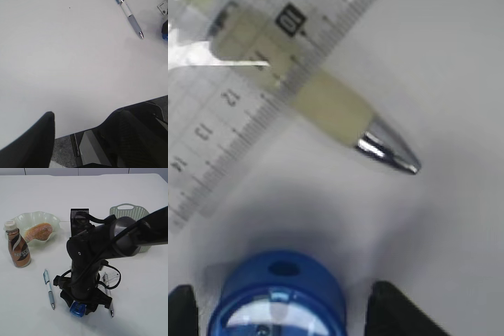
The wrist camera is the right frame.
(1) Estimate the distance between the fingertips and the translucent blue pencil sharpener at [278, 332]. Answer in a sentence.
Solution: The Euclidean distance from the gripper fingertips to the translucent blue pencil sharpener at [278, 332] is 1.1 centimeters.
